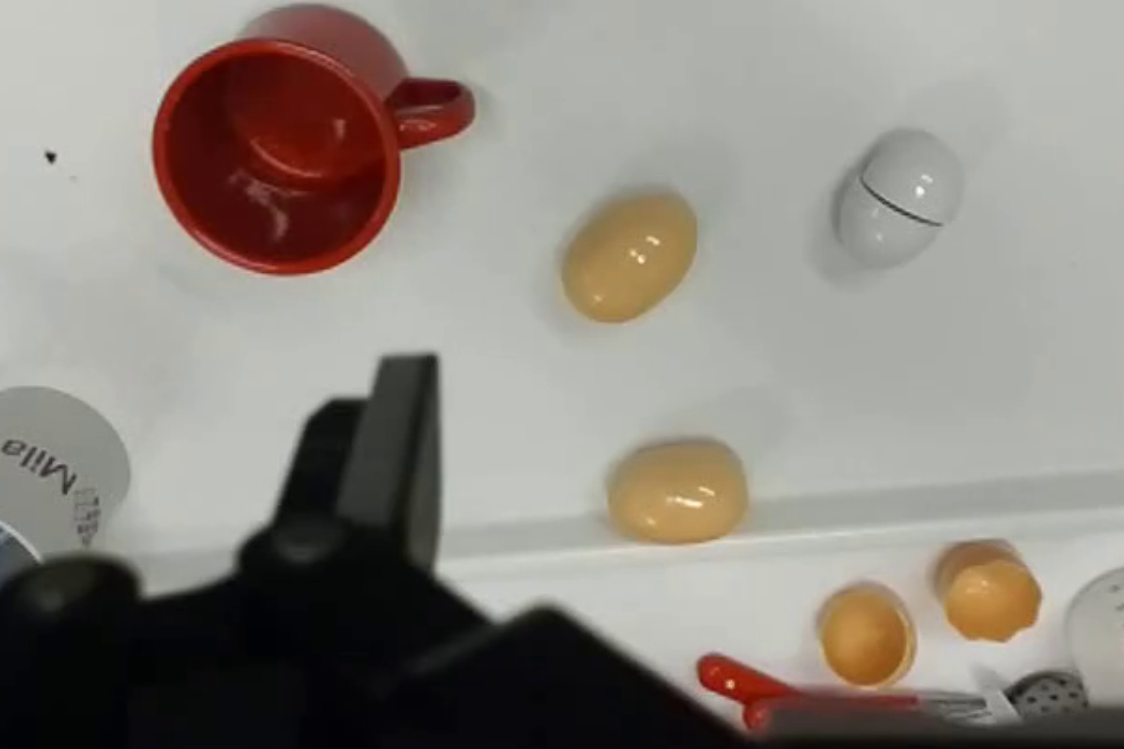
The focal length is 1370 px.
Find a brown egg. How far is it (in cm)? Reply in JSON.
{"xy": [626, 257], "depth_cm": 55.8}
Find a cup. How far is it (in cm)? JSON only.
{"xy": [27, 472], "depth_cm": 60.0}
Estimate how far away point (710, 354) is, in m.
0.62
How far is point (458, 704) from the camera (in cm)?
9.1
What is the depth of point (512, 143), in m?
0.58
